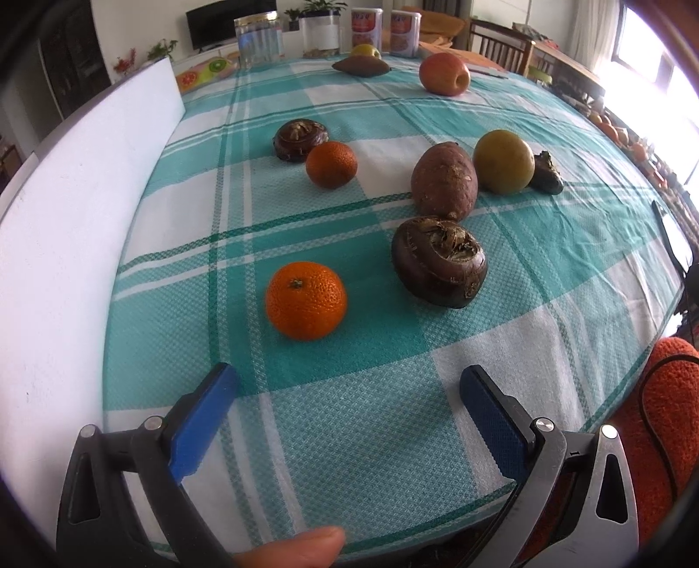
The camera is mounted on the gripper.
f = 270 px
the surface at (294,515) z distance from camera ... 79 millimeters
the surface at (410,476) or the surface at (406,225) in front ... The surface at (410,476)
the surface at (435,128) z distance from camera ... 217 millimeters
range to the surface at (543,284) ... 129 millimeters
